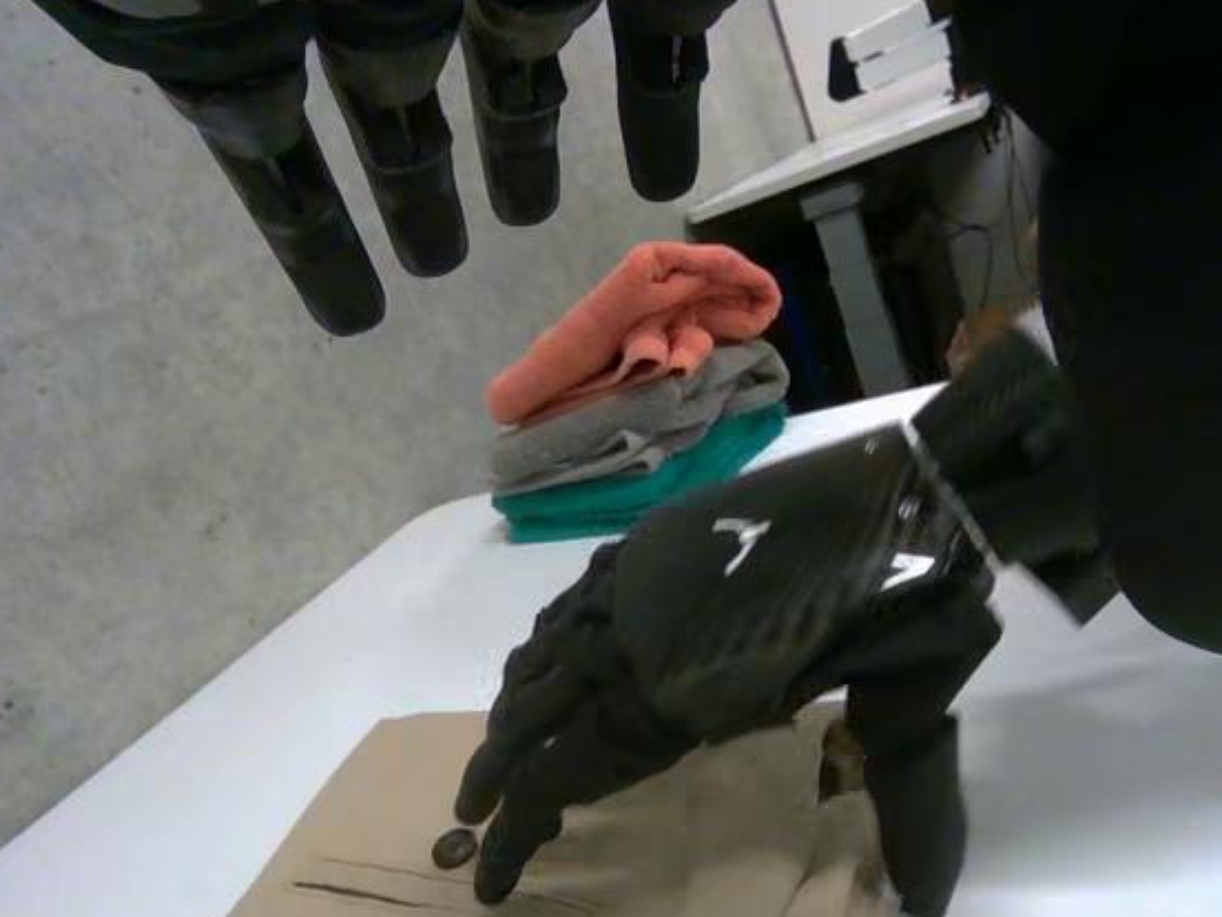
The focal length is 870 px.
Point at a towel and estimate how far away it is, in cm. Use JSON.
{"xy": [629, 430], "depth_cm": 62.0}
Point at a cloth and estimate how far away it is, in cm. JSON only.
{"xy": [678, 297], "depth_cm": 61.6}
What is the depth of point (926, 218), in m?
1.950
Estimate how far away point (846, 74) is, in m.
1.879
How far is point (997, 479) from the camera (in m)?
0.228
